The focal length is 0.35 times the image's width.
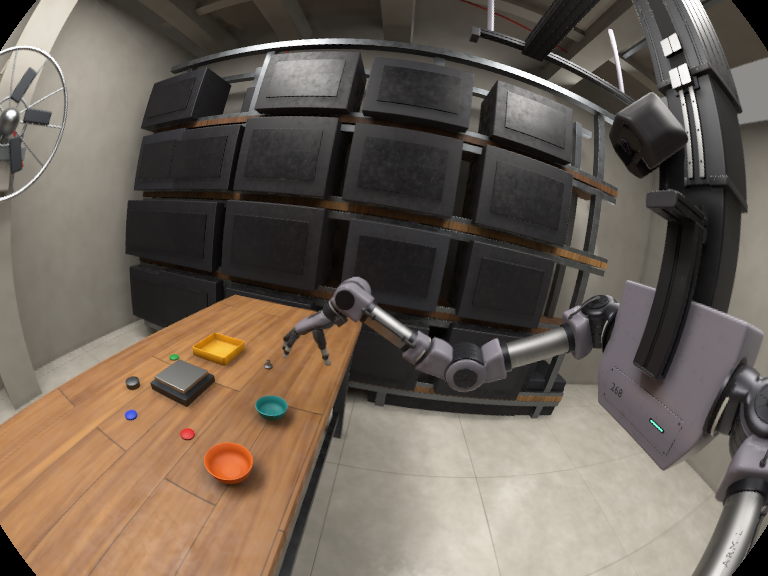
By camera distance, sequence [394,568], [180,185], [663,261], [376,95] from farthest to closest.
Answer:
[180,185]
[376,95]
[394,568]
[663,261]

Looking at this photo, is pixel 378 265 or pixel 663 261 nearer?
pixel 663 261

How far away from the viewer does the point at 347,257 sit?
1653mm

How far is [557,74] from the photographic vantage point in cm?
168.3

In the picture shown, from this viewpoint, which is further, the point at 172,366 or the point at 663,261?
the point at 172,366

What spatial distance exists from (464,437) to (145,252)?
3.020 m

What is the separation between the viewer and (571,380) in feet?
8.605

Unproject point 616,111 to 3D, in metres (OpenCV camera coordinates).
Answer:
(2.880, -2.186, 1.965)

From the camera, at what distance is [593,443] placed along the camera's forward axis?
1.571 m

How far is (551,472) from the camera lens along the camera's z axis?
132.9 cm

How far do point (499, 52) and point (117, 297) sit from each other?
4.787 m

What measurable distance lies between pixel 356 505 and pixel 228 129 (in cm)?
248.3

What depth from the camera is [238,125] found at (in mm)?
1485

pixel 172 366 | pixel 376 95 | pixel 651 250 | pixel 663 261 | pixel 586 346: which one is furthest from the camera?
pixel 651 250

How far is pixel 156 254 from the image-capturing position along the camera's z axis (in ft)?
5.634

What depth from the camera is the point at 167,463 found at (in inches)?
14.15

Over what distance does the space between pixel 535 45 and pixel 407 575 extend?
248.9cm

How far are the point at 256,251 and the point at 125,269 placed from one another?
77.55 inches

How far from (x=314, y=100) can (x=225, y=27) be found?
84.57 inches

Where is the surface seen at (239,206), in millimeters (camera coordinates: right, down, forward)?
(-981, -553, 1611)

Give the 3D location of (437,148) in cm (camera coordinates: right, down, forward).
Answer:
(32.2, -84.0, 147.0)

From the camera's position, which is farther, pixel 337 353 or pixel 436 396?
pixel 436 396

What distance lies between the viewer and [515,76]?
138.6 centimetres
